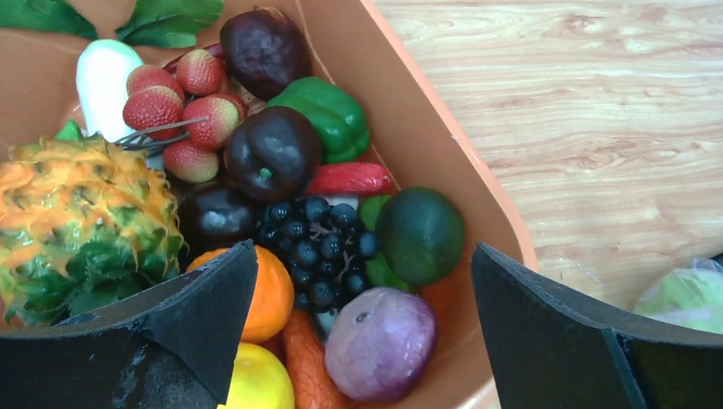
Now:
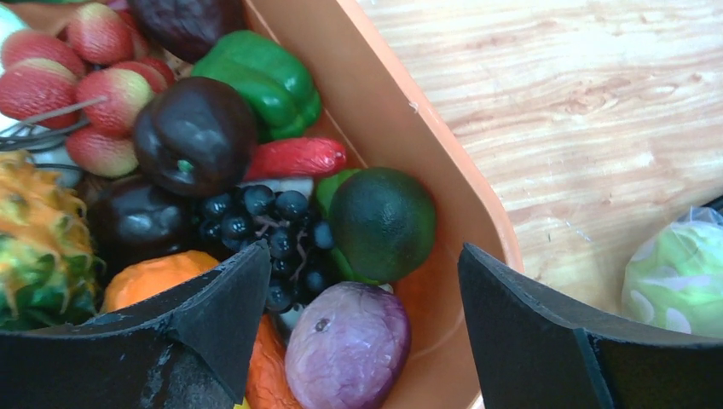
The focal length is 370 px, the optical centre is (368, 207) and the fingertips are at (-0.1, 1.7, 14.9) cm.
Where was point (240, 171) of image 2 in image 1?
[303, 184]
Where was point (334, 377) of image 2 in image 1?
[372, 358]
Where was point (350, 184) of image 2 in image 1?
[397, 197]
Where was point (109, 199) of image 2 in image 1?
[195, 198]
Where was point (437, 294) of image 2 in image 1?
[461, 304]
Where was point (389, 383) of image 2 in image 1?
[419, 369]
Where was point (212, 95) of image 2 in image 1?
[293, 120]
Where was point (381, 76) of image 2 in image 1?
[427, 113]
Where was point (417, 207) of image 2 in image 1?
[451, 218]
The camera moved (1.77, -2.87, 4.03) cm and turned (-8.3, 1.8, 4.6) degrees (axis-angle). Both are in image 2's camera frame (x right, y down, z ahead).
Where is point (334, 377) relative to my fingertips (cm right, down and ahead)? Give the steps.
Same point in image 1: (372, 358)
Lens distortion: small
Corrected for the turn = (372, 358) rotated by (8.3, -1.8, -4.6) degrees = (370, 298)
Parallax in y = 298 - 377 = -79 px
Pixels from centre = 298 - 207 = 91 px
Depth = (focal length · move down - pixels from centre · move ahead) / parallax = (370 · (-2.87) - 91 · 4.03) / (-79) = (-1061.9 - 366.73) / (-79) = -1428.63 / (-79) = 18.1 cm
Right of the camera = (x - centre x) · depth / focal length = (334 - 368) · 18.1 / 370 = -1.7 cm
Down from the camera = (y - centre y) · depth / focal length = (377 - 207) · 18.1 / 370 = 8.3 cm
From the fingertips = (right, down, depth) - fingertips = (-1.7, 8.3, 18.1) - (-0.1, 1.7, 14.9) = (-1.6, 6.6, 3.2) cm
Between the fingers? no
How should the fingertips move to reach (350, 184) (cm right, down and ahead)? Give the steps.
Same point in image 1: (397, 197)
Lens distortion: small
Corrected for the turn = (397, 197) rotated by (8.3, -1.8, -4.6) degrees = (383, 141)
Parallax in y = 141 - 184 = -43 px
Pixels from centre = 141 - 207 = -66 px
Depth = (focal length · move down - pixels from centre · move ahead) / parallax = (370 · (-2.87) - (-66) · 4.03) / (-43) = (-1061.9 - (-265.98)) / (-43) = -795.92 / (-43) = 18.5 cm
Right of the camera = (x - centre x) · depth / focal length = (350 - 368) · 18.5 / 370 = -0.9 cm
Down from the camera = (y - centre y) · depth / focal length = (184 - 207) · 18.5 / 370 = -1.1 cm
From the fingertips = (right, down, depth) - fingertips = (-0.9, -1.1, 18.5) - (-0.1, 1.7, 14.9) = (-0.8, -2.8, 3.6) cm
Between the fingers? no
